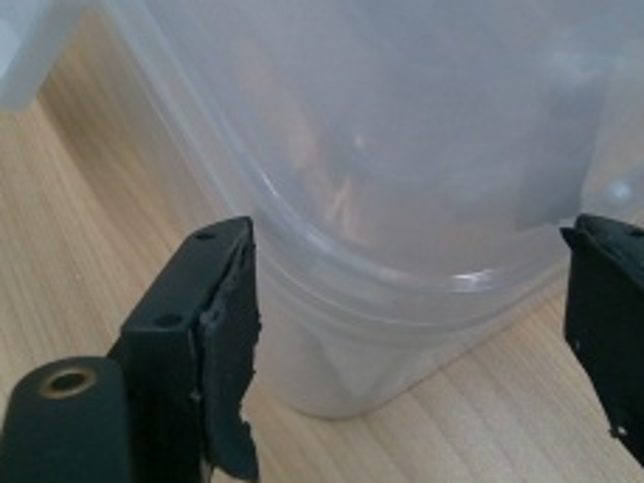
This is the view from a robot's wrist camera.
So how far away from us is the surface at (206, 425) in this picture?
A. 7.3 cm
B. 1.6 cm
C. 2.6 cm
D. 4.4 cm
A
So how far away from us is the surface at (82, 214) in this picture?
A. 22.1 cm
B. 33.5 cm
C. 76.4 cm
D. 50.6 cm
A
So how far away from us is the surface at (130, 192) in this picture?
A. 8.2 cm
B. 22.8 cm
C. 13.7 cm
B
